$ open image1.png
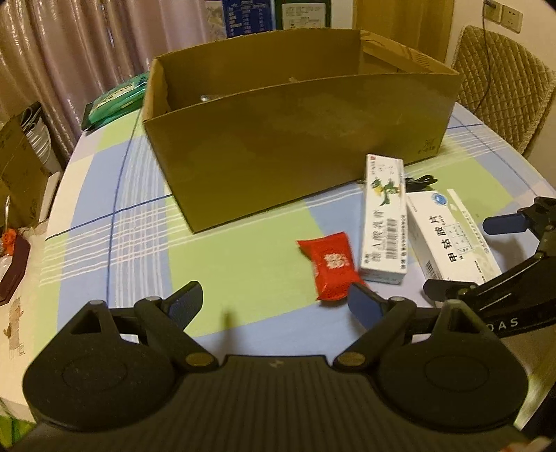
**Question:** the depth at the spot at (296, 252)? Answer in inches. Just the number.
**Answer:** 9.2

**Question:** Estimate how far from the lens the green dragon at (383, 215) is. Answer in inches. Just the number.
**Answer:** 8.0

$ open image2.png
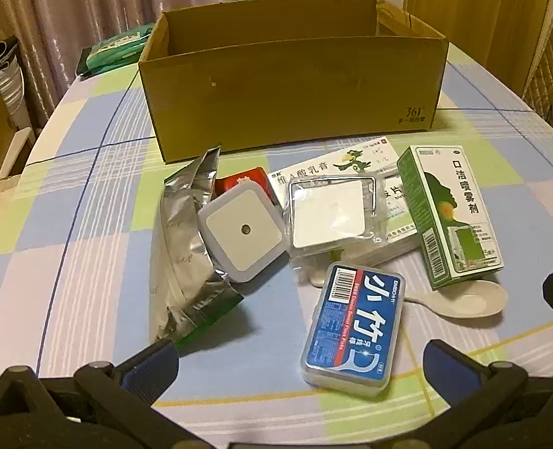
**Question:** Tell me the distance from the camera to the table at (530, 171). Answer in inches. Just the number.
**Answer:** 15.5

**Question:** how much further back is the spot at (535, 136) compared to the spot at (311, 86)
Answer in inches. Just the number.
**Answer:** 2.9

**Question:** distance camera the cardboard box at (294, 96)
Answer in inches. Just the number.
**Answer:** 15.3

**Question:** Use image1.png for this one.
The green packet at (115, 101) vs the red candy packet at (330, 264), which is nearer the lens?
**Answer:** red candy packet

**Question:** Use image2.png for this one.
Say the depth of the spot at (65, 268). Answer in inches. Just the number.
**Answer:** 12.6

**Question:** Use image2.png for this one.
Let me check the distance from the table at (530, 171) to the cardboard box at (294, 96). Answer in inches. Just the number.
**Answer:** 12.2

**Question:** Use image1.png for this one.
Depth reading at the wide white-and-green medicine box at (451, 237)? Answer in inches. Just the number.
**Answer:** 7.7

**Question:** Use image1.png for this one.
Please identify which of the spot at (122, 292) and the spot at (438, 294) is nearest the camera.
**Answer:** spot at (438, 294)

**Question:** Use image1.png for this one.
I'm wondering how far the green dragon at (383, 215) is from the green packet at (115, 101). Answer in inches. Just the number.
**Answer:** 20.9

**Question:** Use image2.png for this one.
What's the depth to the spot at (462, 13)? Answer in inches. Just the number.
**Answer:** 31.9

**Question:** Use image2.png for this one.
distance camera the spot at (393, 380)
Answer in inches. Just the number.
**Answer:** 9.1

